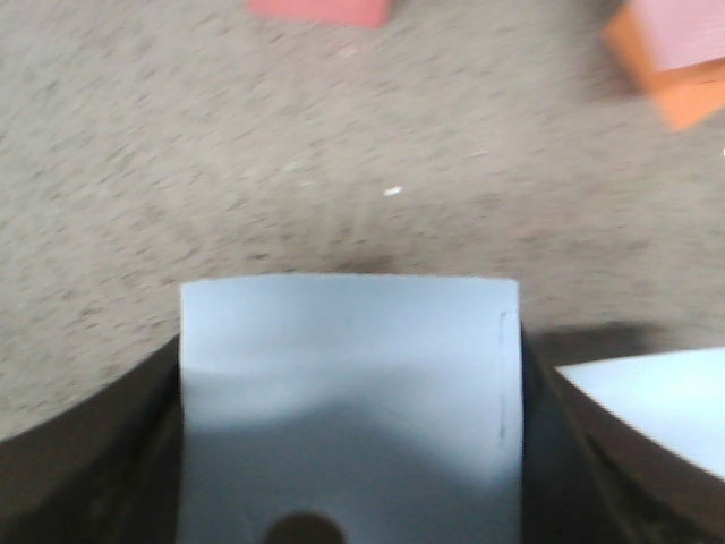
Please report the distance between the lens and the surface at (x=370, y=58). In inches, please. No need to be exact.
approximately 10 inches
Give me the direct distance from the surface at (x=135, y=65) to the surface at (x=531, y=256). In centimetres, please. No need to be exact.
approximately 19 centimetres
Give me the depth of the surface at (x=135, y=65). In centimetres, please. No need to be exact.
approximately 24 centimetres
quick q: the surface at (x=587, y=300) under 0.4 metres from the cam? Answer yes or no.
yes
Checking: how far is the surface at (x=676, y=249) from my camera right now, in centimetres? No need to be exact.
approximately 23 centimetres
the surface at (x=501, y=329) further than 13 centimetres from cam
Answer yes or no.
no
